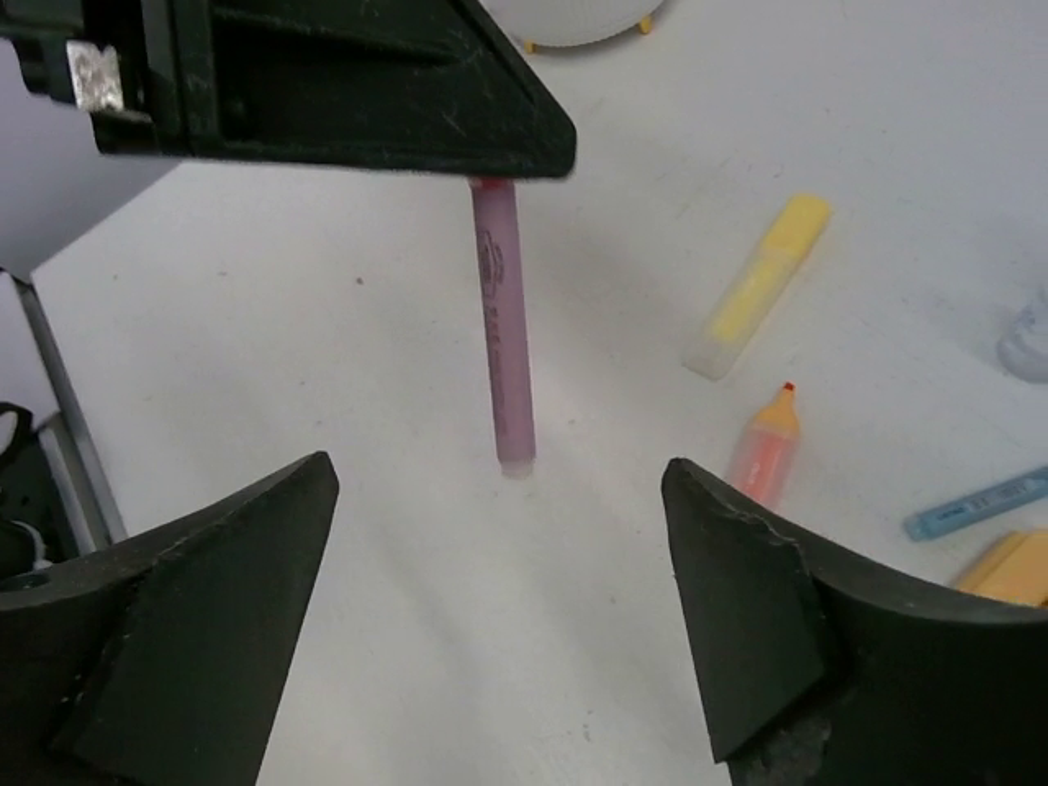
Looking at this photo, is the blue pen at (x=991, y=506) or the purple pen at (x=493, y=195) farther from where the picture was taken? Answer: blue pen
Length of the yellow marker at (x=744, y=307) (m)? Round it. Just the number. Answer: 0.12
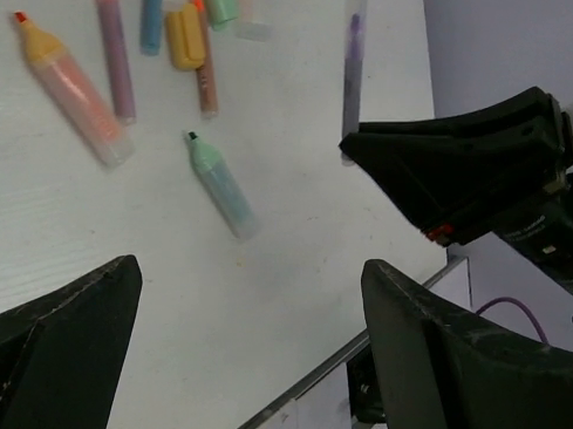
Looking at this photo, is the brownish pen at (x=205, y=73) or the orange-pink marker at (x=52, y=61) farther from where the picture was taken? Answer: brownish pen
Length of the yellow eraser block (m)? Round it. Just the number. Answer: 0.04
